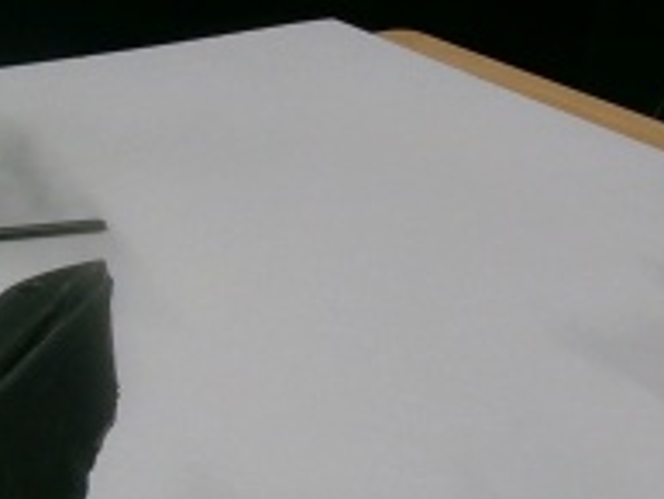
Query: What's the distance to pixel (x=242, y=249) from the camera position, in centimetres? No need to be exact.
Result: 36 cm
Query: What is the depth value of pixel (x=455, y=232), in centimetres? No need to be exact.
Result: 38 cm
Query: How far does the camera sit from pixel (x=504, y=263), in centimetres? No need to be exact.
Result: 36 cm
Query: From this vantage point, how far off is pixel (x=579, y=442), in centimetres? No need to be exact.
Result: 26 cm
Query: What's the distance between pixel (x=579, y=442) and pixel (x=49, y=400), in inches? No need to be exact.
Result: 9 in
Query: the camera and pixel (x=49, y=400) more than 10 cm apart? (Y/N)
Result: N
